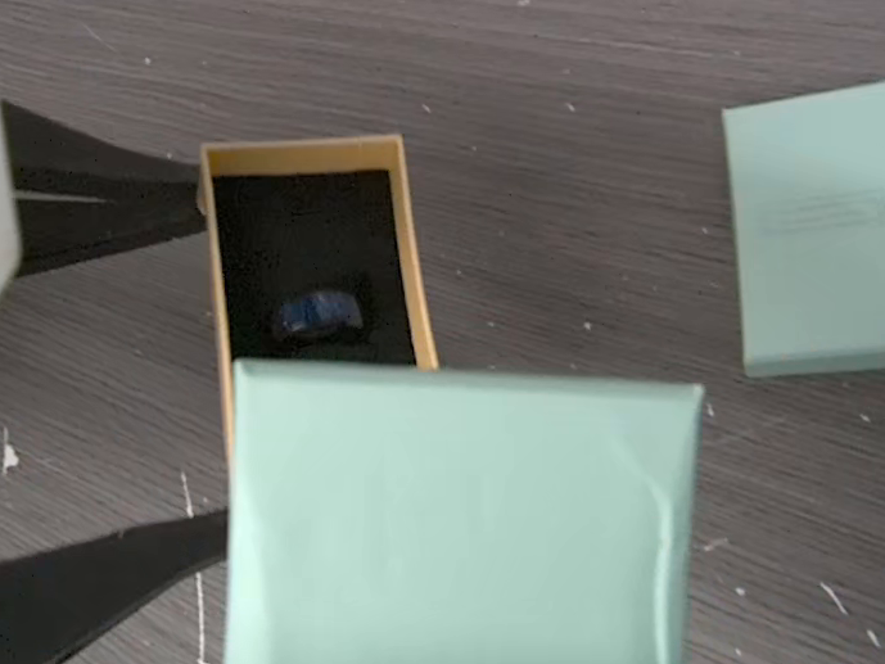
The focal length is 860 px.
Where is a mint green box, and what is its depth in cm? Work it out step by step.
Location: (836, 308)
Endpoints: (819, 94), (843, 372)
Apparent size = √((843 − 819)² + (372 − 94)²) = 279 px
True size ≈ 8.2 cm
Depth = focal length × true size / apparent size = 860 × 8.2 / 279 = 25.3 cm
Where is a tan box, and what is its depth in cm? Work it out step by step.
Location: (306, 207)
Endpoints: (214, 304), (421, 283)
Apparent size = √((421 − 214)² + (304 − 283)²) = 208 px
True size ≈ 4.9 cm
Depth = focal length × true size / apparent size = 860 × 4.9 / 208 = 20.3 cm
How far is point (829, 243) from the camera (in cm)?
25.3
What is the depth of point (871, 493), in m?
0.254
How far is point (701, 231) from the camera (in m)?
0.300
